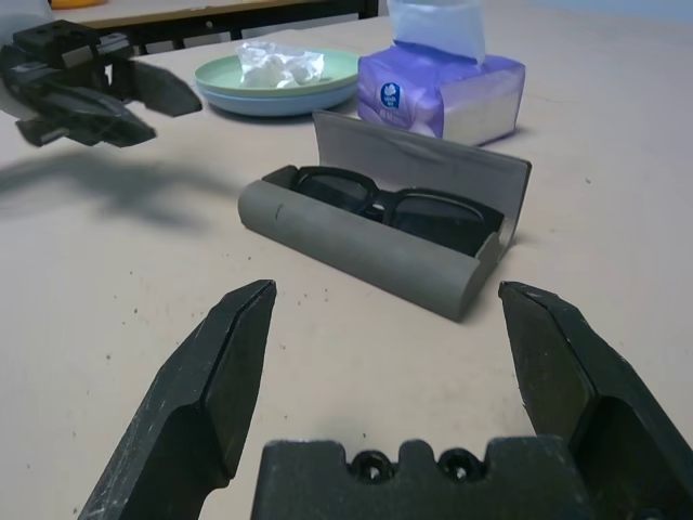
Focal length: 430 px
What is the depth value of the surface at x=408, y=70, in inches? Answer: 14.4 in from the camera.
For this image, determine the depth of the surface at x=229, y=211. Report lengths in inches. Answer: About 11.4 in from the camera.
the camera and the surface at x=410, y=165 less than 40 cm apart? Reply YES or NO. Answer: YES.
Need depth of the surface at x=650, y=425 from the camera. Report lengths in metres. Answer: The camera is 0.069 m from the surface at x=650, y=425.
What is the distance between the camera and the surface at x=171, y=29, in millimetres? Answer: Close to 1095 mm.
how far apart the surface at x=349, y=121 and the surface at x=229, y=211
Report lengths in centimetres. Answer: It comes to 10.1 cm.
